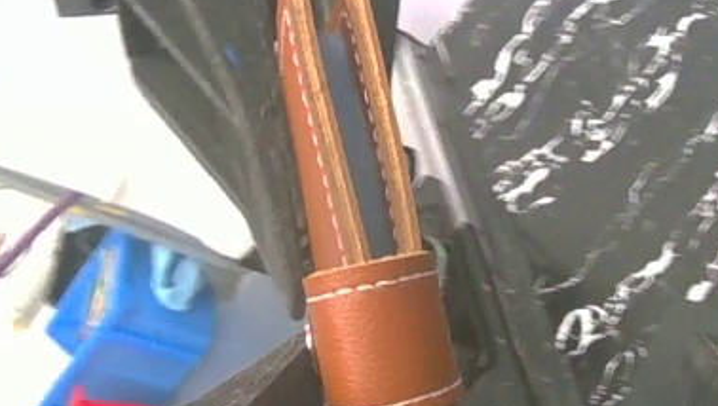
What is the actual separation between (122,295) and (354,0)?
794 millimetres

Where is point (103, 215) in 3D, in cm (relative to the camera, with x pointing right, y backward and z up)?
(-14.1, -50.1, -0.8)

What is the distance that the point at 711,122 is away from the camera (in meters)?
0.429

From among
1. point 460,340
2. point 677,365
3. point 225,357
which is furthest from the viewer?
point 225,357

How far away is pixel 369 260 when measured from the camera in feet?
0.388

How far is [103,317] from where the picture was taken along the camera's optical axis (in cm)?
87.7

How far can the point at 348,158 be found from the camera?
0.418ft

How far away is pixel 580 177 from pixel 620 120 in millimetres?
43

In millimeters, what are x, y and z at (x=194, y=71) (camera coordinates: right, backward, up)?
(-31, -171, 26)

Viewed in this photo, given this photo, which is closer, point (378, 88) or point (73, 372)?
point (378, 88)

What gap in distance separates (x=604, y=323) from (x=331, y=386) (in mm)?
355

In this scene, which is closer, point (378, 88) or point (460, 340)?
point (378, 88)

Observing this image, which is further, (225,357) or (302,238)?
(225,357)

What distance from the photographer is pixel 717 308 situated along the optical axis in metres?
0.379

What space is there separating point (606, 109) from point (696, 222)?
0.403 feet

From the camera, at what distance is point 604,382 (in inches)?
16.56

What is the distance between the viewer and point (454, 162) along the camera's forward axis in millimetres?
643

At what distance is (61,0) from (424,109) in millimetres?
537

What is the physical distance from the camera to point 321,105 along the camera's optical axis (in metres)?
0.132

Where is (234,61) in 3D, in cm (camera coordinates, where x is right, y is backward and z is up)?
(-2.0, -14.9, 2.4)

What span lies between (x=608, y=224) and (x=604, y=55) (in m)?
0.131

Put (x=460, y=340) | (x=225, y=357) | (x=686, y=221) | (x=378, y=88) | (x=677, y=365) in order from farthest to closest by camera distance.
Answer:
(x=225, y=357) > (x=460, y=340) > (x=686, y=221) > (x=677, y=365) > (x=378, y=88)

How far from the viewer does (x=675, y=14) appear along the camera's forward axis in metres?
0.492
